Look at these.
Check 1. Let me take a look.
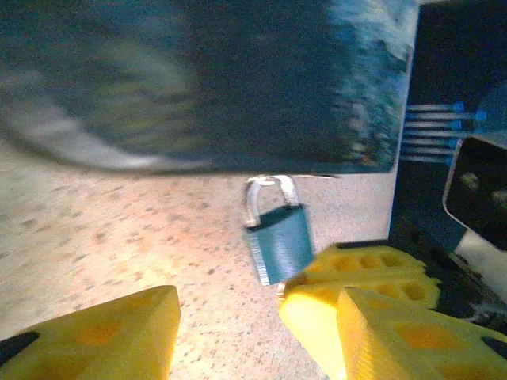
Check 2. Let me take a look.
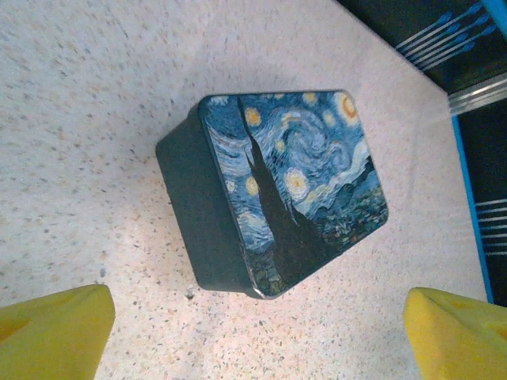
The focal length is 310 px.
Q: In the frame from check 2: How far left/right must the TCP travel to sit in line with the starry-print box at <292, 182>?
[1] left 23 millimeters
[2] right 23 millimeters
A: 2
